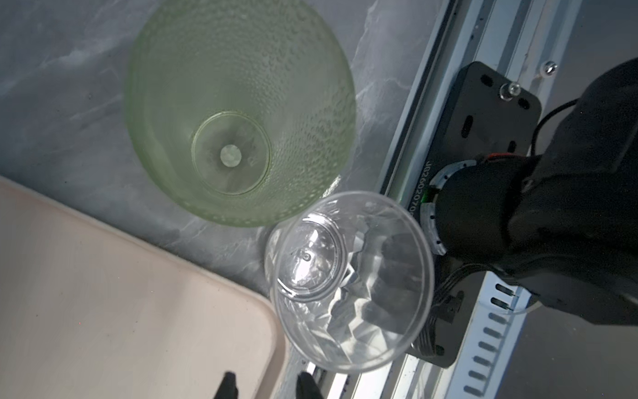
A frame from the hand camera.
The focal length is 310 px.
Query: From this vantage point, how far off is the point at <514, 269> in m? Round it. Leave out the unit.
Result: 0.14
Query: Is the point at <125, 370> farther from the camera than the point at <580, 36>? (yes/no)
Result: No
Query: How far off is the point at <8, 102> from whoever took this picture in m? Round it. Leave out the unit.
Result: 0.15
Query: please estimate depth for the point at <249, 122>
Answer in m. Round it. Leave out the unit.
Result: 0.19
